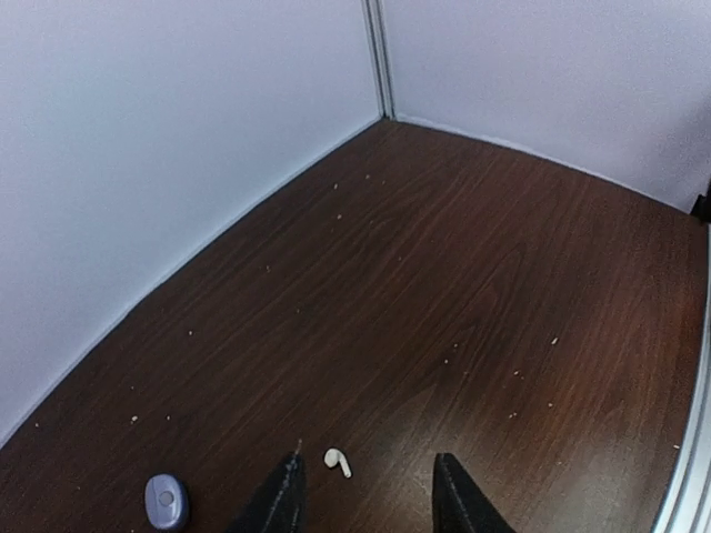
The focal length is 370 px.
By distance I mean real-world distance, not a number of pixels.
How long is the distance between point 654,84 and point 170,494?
85.4 cm

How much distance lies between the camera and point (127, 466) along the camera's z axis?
0.338 meters

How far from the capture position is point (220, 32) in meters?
0.471

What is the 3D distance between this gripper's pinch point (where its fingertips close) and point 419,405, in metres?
0.276

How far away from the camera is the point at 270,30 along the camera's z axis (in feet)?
1.755

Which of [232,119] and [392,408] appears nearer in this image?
[392,408]

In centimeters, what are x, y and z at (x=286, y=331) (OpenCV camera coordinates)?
(-9.5, 6.4, 44.1)

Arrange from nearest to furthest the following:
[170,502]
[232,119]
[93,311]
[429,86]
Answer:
[170,502], [93,311], [232,119], [429,86]

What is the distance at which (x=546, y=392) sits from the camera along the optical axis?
0.336m

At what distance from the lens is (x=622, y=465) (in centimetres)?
26.6

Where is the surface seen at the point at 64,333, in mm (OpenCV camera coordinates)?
(-463, 85, 445)

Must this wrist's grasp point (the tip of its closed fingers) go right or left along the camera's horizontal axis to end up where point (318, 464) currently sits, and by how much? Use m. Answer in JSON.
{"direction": "left", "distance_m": 0.046}

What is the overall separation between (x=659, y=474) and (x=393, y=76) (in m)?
0.864

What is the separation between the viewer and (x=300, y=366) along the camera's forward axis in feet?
1.328

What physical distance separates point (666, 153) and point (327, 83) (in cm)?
65.1

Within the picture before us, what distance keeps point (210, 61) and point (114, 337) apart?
1.479 feet

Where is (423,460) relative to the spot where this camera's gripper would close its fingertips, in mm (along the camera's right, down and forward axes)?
(53, 115, 223)

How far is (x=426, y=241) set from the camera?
1.665ft

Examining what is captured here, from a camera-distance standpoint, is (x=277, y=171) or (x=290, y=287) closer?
(x=290, y=287)

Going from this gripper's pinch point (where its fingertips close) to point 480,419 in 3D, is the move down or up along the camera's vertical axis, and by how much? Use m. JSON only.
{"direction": "down", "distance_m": 0.083}

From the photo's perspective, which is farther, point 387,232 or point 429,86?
point 429,86

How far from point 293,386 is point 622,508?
358 mm

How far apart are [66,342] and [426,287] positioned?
0.549 meters

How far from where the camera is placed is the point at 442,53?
0.656m

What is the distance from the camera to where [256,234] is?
58.0 cm

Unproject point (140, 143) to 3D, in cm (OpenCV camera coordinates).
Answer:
(-32.7, -19.6, 45.4)

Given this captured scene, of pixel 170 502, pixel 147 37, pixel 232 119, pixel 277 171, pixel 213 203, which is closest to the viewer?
pixel 170 502
